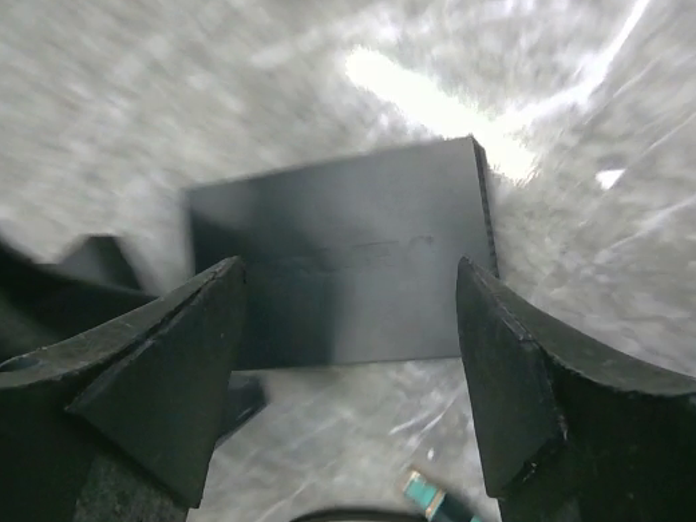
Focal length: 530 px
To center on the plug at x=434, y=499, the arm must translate right.
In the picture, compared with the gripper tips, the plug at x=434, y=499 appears lower.
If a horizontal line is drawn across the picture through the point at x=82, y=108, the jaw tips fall below it.
